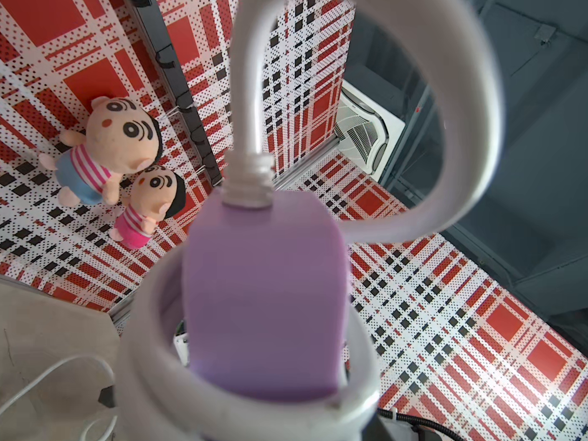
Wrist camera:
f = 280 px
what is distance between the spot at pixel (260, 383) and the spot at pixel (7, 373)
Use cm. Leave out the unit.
53.5
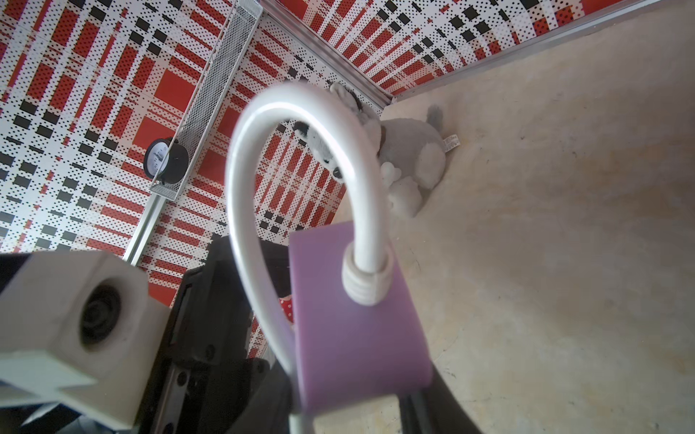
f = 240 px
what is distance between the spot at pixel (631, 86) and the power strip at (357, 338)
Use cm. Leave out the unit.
36.3
